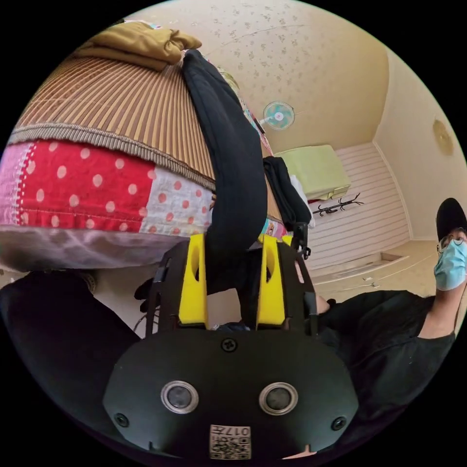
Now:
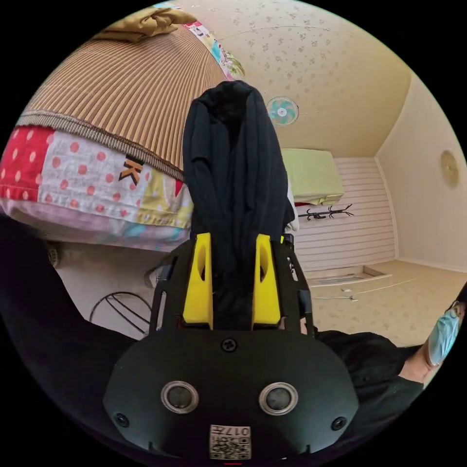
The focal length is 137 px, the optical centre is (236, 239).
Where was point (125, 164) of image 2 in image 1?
moved
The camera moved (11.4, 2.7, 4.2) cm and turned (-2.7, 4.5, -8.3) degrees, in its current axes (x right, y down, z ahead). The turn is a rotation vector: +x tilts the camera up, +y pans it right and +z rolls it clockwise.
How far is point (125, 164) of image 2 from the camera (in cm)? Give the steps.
Match in image 1: it moved, so can't triangulate
Estimated depth ≈ 13.4 cm
